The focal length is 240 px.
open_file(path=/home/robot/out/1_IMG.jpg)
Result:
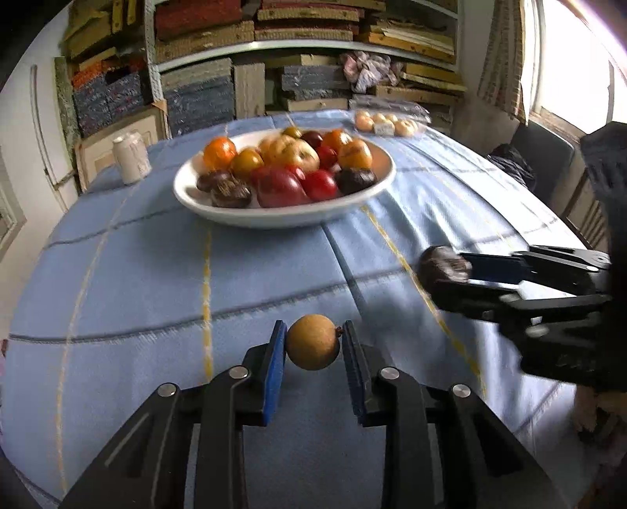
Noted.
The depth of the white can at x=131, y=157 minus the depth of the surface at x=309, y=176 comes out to 2.9 inches.
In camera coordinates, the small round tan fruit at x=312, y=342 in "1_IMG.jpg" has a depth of 4.2 inches.
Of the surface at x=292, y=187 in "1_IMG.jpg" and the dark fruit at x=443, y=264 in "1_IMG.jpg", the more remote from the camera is the surface at x=292, y=187 in "1_IMG.jpg".
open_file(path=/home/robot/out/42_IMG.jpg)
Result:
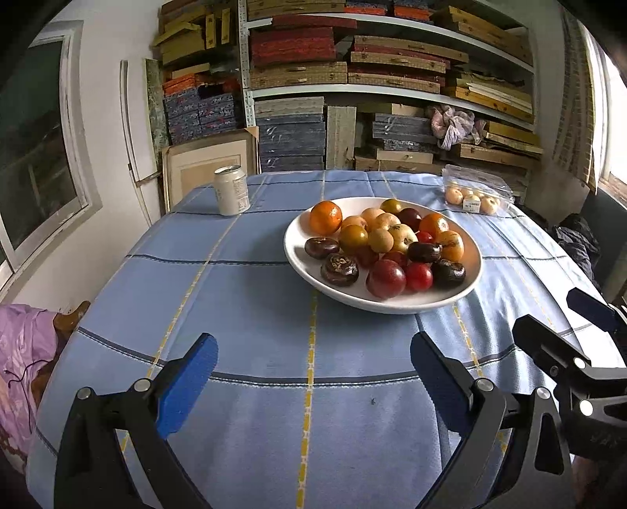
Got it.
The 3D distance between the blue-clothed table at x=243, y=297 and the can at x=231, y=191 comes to 9.2 inches.
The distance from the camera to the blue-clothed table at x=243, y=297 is 10.4 inches.
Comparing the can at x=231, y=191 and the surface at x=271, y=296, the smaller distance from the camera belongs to the surface at x=271, y=296.
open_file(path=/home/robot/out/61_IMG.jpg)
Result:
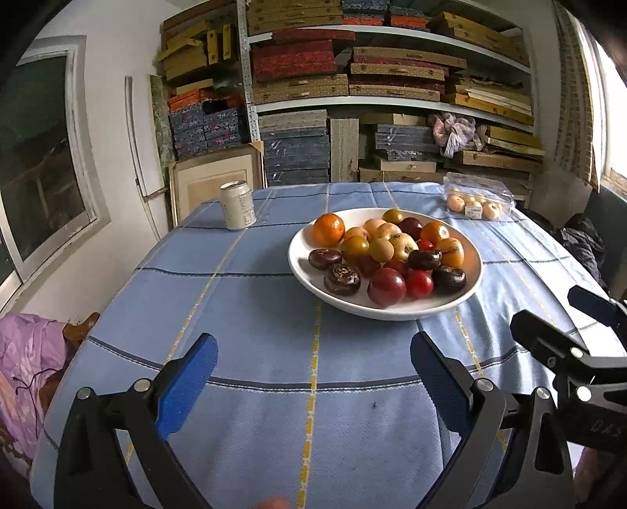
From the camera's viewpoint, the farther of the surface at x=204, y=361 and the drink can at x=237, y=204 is the drink can at x=237, y=204.
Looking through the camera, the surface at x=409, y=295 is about 9.8 inches away.
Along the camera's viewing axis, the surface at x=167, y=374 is 2.9 inches out.
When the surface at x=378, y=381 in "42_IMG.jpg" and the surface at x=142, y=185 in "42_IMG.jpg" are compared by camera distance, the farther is the surface at x=142, y=185 in "42_IMG.jpg".
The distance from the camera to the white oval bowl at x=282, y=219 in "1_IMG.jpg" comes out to 7.1 inches.
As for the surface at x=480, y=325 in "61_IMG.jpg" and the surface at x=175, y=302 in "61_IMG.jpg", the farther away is the surface at x=175, y=302 in "61_IMG.jpg".
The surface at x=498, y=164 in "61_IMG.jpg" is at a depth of 40.2 inches.
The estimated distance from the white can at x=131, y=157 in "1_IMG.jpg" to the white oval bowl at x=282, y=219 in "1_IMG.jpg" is 13.5 inches.
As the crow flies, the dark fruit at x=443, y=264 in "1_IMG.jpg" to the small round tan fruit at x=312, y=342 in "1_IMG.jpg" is 3.5 inches.
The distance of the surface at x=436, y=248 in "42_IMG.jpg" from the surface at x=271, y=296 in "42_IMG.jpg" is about 7.5 inches.
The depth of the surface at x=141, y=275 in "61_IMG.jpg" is 13.0 inches.
